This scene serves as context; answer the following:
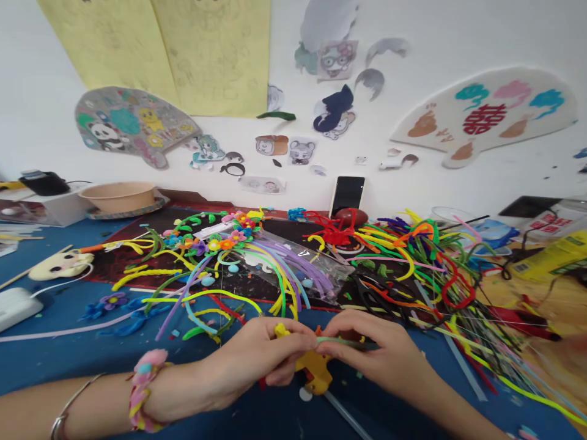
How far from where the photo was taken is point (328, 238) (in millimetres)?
451

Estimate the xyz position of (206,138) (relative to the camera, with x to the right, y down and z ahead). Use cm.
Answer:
(-22.1, -27.4, 48.0)

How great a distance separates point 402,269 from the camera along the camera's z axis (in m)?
0.411

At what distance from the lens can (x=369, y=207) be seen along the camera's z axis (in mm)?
612

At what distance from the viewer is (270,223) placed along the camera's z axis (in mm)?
517

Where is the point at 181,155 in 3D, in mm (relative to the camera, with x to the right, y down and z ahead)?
(-307, -233, 510)

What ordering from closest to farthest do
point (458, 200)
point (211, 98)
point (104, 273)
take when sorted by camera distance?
point (104, 273) < point (211, 98) < point (458, 200)

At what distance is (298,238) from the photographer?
47.7cm

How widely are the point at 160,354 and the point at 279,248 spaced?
276 millimetres

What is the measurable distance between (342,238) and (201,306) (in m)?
0.315

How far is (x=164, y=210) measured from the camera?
53.1cm

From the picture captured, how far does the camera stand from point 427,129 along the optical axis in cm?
46.2

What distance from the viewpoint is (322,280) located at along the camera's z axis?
1.115 feet

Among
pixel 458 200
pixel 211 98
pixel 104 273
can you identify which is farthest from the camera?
pixel 458 200

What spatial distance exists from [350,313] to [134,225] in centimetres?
54.2

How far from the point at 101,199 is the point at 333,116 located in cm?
62.6

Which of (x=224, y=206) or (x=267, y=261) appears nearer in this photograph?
(x=267, y=261)

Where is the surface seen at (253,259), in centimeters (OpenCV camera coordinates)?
(-8.3, 10.8, 38.7)

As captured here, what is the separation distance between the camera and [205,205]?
2.027 feet

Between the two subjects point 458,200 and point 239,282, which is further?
point 458,200

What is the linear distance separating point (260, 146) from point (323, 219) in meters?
0.290

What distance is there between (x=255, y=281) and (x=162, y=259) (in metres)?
0.207
